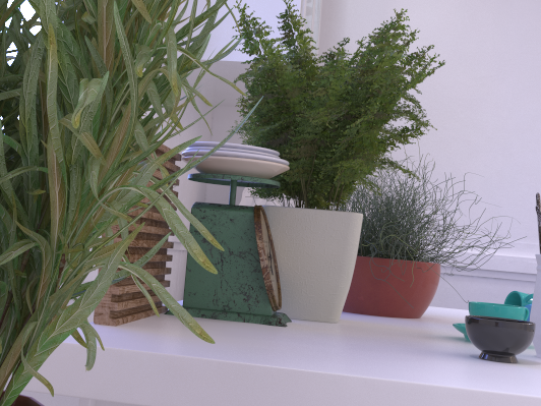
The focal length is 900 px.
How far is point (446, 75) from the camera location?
11.1 ft

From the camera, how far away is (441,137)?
337cm

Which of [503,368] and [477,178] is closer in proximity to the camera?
[503,368]

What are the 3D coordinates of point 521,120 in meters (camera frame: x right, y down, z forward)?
(0.91, -0.30, 3.35)

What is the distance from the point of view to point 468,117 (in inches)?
133

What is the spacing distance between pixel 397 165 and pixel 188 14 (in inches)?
45.5

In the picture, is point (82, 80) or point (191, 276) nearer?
point (82, 80)

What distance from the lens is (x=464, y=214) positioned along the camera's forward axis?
3348 mm

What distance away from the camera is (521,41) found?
3364 millimetres

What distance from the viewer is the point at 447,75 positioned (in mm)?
3382

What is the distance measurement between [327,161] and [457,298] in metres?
2.04

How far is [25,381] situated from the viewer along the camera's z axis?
259 mm

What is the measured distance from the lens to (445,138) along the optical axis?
3369 millimetres

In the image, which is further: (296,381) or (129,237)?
(296,381)

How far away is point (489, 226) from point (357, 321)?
1.91 metres

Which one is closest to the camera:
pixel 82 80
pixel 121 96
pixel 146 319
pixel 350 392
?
pixel 82 80

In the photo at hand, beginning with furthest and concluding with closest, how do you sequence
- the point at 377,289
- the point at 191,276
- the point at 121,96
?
the point at 377,289 > the point at 191,276 > the point at 121,96

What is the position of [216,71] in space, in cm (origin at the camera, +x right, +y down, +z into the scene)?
(-16, -39, 267)

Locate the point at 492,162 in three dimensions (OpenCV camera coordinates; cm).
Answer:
(80, -15, 335)

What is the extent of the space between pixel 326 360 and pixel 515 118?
260 centimetres

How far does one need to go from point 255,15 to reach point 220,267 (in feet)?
4.37

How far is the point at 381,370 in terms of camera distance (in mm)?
892

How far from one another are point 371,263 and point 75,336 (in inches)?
57.7
